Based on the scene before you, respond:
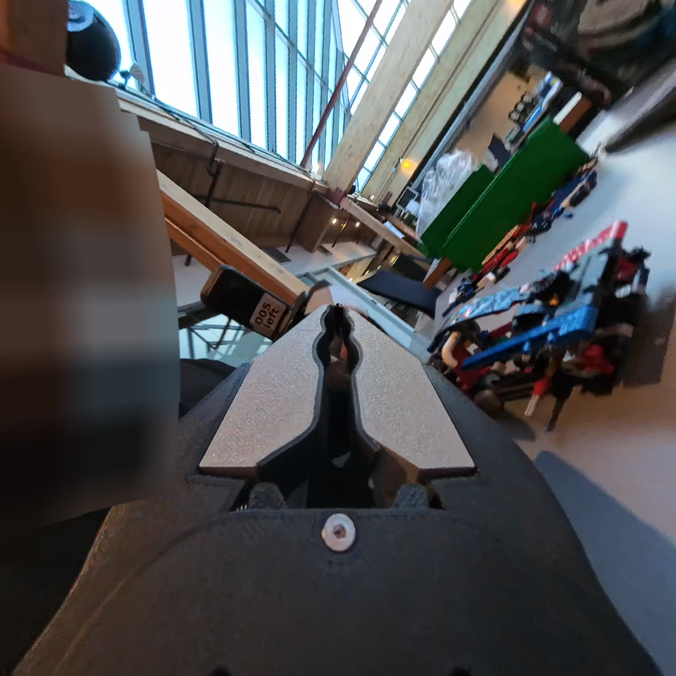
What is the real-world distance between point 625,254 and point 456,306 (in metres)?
0.459

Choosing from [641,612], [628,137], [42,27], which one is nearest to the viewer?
[641,612]

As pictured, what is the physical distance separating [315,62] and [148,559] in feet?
22.034

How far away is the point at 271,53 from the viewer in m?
4.104

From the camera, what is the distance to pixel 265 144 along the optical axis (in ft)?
15.128

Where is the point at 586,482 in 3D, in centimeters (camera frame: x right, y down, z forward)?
(11.6, 6.8, 13.3)

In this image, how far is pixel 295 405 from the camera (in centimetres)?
8.0

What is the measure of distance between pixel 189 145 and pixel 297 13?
11.411 ft

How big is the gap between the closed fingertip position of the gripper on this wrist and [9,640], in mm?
265

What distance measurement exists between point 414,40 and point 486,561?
6.508 metres

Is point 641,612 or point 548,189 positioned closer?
point 641,612

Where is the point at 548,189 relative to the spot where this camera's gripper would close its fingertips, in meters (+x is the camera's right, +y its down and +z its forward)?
(0.406, -0.273, 0.394)

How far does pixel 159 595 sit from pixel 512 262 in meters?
0.566

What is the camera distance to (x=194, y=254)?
1.303 meters

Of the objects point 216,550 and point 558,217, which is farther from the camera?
point 558,217

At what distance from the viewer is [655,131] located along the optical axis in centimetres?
33.1

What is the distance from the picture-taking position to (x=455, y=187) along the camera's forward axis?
90.3cm

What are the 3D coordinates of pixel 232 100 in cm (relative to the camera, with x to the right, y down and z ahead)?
(-145.4, -326.0, 389.9)

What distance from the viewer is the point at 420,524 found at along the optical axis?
0.051 metres

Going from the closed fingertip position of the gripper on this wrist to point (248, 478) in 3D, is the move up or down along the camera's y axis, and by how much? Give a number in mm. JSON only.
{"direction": "down", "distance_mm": 45}

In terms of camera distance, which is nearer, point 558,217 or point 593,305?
point 593,305

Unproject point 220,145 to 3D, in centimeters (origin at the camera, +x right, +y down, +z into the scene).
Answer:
(-121.9, -199.3, 294.3)

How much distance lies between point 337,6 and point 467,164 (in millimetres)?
6181

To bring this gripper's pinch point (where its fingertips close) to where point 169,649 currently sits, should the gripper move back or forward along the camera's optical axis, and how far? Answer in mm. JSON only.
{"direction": "back", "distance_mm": 115}

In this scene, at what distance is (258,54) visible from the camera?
3961mm

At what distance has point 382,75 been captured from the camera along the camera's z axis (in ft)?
15.338

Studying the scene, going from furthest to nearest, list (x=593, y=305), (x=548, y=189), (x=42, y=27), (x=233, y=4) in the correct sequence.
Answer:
(x=233, y=4)
(x=42, y=27)
(x=548, y=189)
(x=593, y=305)
